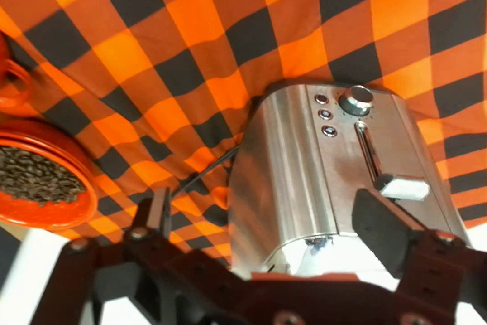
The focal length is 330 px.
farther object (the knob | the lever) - the knob
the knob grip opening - 0.025 meters
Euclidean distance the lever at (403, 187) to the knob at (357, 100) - 0.081 meters
